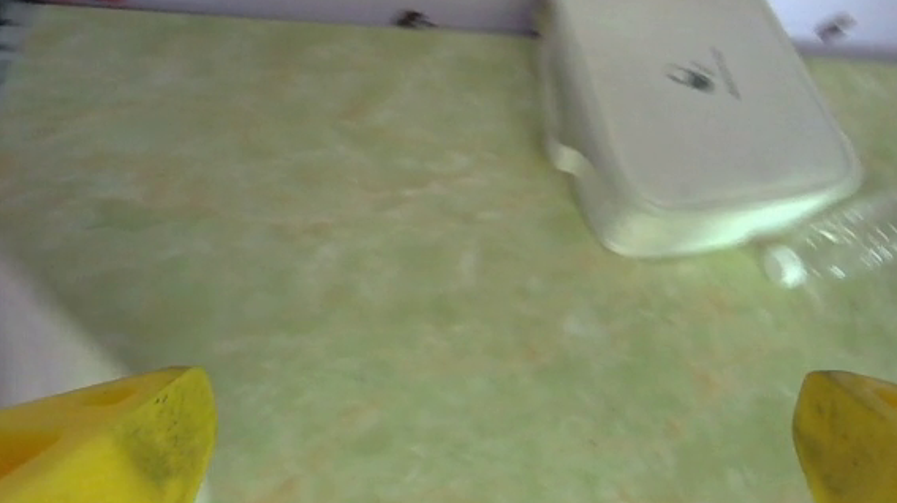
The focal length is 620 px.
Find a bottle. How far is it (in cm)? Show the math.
Pixel: (858, 241)
Opposite edges: (835, 210), (862, 274)
Apparent size = sqrt((862 - 835)**2 + (274 - 210)**2) = 69 px
Real size ~ 6.5 cm
Distance from the camera = focal length * real size / apparent size = 620 * 6.5 / 69 = 58.4 cm
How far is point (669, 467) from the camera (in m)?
0.46
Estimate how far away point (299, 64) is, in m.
0.59
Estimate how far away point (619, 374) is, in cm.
49.2
